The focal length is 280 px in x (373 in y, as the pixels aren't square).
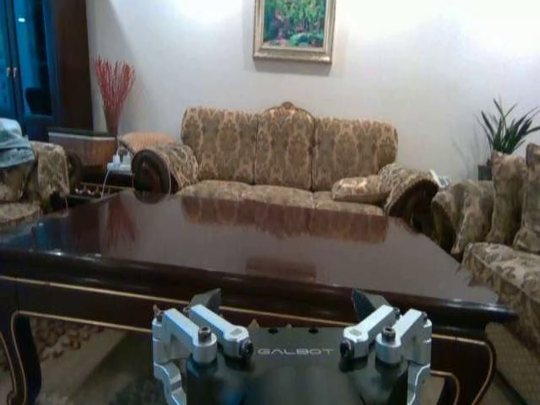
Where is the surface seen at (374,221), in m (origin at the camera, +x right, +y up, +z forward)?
(0.555, -0.058, 1.485)

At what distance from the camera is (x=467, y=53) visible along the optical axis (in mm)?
2549

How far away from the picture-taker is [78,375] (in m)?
1.180

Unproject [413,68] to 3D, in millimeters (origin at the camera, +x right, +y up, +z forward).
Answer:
(1354, 994, 2613)

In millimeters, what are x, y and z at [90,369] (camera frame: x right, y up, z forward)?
(-803, -543, 1209)

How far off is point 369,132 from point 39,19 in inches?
123.85

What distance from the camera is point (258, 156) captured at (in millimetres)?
2553

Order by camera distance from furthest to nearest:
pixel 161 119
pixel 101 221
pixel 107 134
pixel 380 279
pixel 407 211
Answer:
pixel 161 119
pixel 107 134
pixel 407 211
pixel 101 221
pixel 380 279

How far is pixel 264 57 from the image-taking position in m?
2.728

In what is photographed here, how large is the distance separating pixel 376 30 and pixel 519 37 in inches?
49.93

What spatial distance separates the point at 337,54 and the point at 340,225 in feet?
5.792

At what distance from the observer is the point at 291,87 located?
2750 millimetres

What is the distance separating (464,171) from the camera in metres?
2.677

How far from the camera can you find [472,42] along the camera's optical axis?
99.64 inches

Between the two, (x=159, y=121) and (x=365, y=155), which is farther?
(x=159, y=121)

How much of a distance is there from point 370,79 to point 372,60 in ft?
0.442

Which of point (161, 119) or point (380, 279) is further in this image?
point (161, 119)

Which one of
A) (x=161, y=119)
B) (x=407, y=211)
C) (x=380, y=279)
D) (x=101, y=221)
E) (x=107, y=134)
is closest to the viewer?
(x=380, y=279)

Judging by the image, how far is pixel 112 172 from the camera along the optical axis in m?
2.234

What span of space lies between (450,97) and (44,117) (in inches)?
155.56

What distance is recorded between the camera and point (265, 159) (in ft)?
8.338

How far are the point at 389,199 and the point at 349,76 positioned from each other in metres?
1.179
